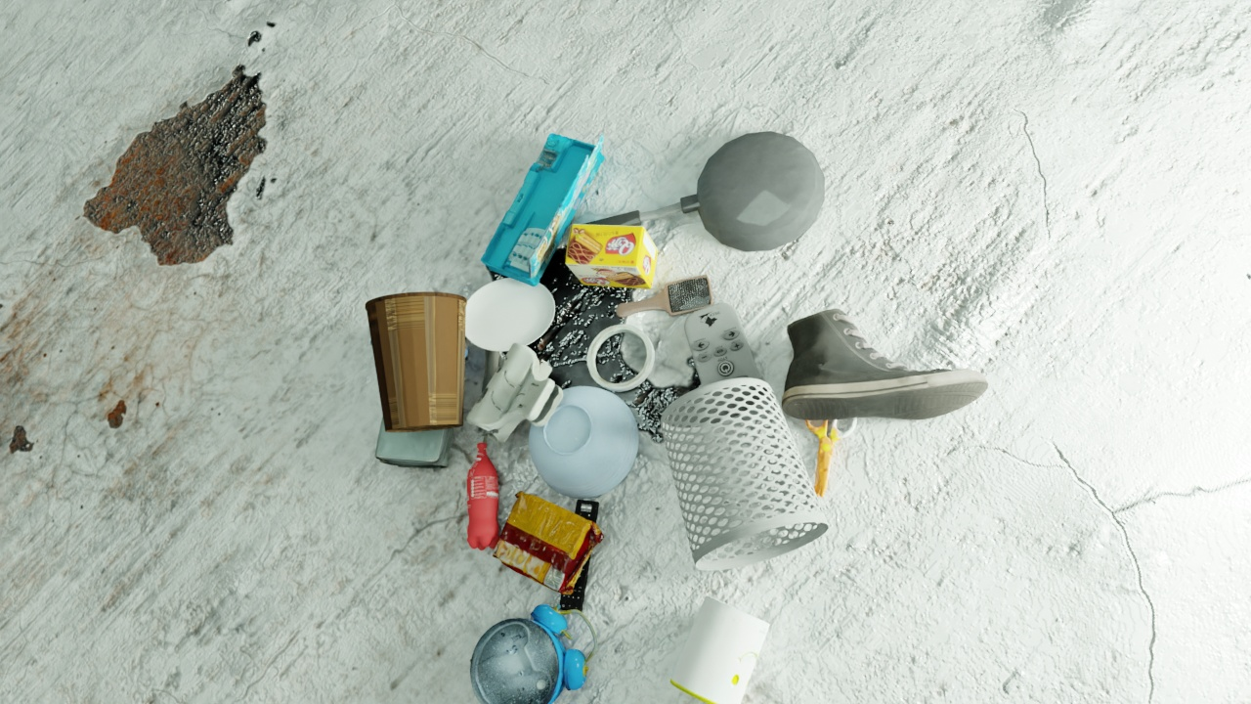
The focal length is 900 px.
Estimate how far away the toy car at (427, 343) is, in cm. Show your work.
Opposite edges: (372, 343), (465, 344)
Physical size across the view ≈ 13.3 cm
Apparent size = √((465 − 372)² + (344 − 343)²) = 93 px
Depth = focal length × physical size / apparent size = 900 × 13.3 / 93 = 128.7 cm
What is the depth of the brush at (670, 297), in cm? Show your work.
Opposite edges: (616, 313), (711, 290)
Physical size across the view ≈ 13.3 cm
Apparent size = √((711 − 616)² + (313 − 290)²) = 98 px
Depth = focal length × physical size / apparent size = 900 × 13.3 / 98 = 122.1 cm
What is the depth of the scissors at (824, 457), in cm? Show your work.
Opposite edges: (819, 420), (823, 496)
Physical size across the view ≈ 9.3 cm
Apparent size = √((823 − 819)² + (496 − 420)²) = 76 px
Depth = focal length × physical size / apparent size = 900 × 9.3 / 76 = 110.1 cm
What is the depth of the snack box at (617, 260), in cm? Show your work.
Opposite edges: (565, 255), (657, 255)
Physical size across the view ≈ 12.6 cm
Apparent size = 657 − 565 = 92 px
Depth = focal length × physical size / apparent size = 900 × 12.6 / 92 = 123.3 cm
